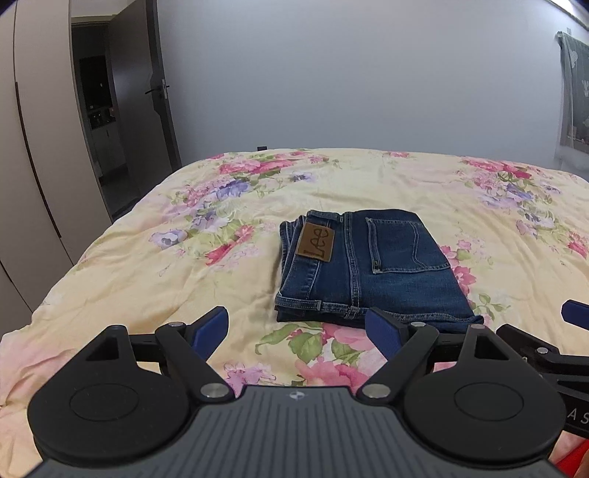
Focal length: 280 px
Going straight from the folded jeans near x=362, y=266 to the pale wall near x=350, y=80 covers 176.9 cm.
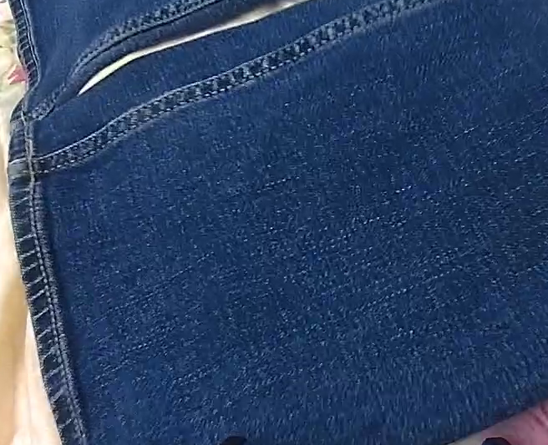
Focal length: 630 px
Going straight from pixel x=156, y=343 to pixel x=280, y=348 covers 4.1 cm.
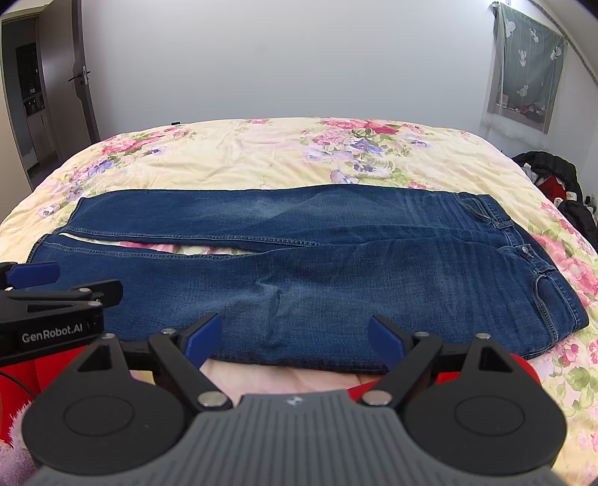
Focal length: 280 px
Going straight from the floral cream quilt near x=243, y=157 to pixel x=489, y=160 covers 76.5 cm.
